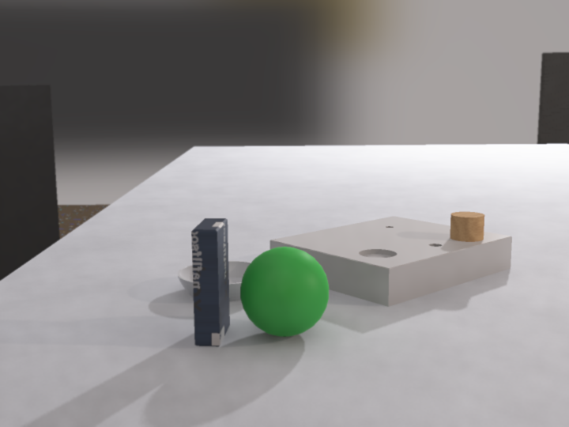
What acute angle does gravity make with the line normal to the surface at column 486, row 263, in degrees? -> 90
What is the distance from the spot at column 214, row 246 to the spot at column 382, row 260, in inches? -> 4.7
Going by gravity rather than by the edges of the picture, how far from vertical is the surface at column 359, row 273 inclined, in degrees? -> 0
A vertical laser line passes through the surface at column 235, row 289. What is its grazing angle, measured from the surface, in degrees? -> 26
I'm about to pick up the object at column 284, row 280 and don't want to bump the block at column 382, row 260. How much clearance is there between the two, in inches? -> 1.9
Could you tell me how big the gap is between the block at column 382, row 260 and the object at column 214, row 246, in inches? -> 3.3
